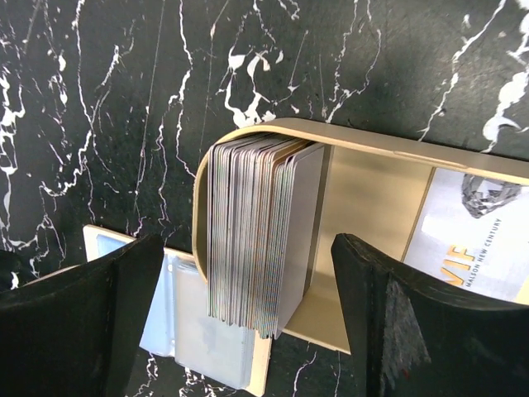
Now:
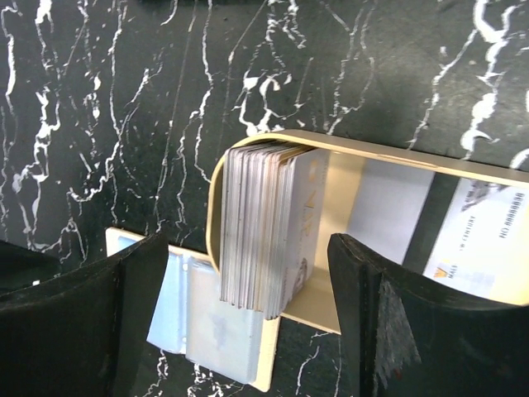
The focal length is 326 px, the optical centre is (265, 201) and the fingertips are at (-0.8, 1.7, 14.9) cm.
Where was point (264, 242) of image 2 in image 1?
[258, 253]
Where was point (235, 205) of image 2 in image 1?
[224, 210]
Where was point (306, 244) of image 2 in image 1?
[305, 251]
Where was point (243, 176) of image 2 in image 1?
[231, 178]
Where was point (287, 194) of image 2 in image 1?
[284, 200]
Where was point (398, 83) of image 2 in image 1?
[410, 61]
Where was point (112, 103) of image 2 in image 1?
[81, 87]
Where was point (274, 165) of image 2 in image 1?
[267, 165]
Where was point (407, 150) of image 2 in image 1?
[418, 142]
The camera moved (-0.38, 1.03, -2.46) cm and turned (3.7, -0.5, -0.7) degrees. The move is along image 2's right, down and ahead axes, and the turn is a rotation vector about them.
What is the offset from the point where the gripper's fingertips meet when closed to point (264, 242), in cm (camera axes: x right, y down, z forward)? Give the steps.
Same point in image 1: (258, 253)
Lens distortion: small
Without the rotation = (258, 253) rotated by (-3.7, 0.5, 0.7) degrees = (260, 275)
Disparity in y = 275 - 242 = 33 px
Pixels from centre = 275 - 201 = 74 px
Depth = (focal length · move down - pixels from centre · move ahead) / disparity = (326 · 1.03 - 74 · (-2.46)) / 33 = (335.78 - (-182.04)) / 33 = 517.82 / 33 = 15.7 cm
Right of the camera = (x - centre x) · depth / focal length = (264 - 265) · 15.7 / 326 = 0.0 cm
Down from the camera = (y - centre y) · depth / focal length = (242 - 201) · 15.7 / 326 = 2.0 cm
From the fingertips = (right, down, depth) - fingertips = (0.0, 2.0, 15.7) - (-0.8, 1.7, 14.9) = (0.8, 0.3, 0.8) cm
Is that point where the fingertips would close? yes
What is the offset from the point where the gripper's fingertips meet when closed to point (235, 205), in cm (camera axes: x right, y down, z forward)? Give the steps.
Same point in image 1: (224, 210)
Lens distortion: small
Without the rotation = (224, 210) rotated by (-3.7, 0.5, 0.7) degrees = (227, 231)
Disparity in y = 231 - 205 = 26 px
Pixels from centre = 231 - 201 = 30 px
Depth = (focal length · move down - pixels from centre · move ahead) / disparity = (326 · 1.03 - 30 · (-2.46)) / 26 = (335.78 - (-73.8)) / 26 = 409.58 / 26 = 15.8 cm
Right of the camera = (x - centre x) · depth / focal length = (235 - 265) · 15.8 / 326 = -1.5 cm
Down from the camera = (y - centre y) · depth / focal length = (205 - 201) · 15.8 / 326 = 0.2 cm
From the fingertips = (right, down, depth) - fingertips = (-1.5, 0.2, 15.8) - (-0.8, 1.7, 14.9) = (-0.7, -1.5, 0.9) cm
Is that point where the fingertips would close? no
